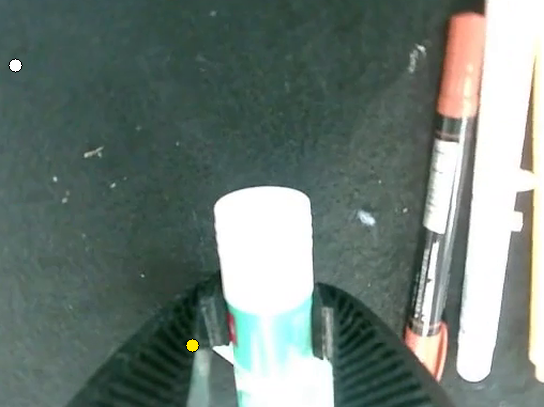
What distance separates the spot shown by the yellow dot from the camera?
About 10.7 centimetres.
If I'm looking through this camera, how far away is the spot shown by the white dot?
About 14.8 centimetres.
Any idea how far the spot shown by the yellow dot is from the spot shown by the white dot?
About 10.1 centimetres.
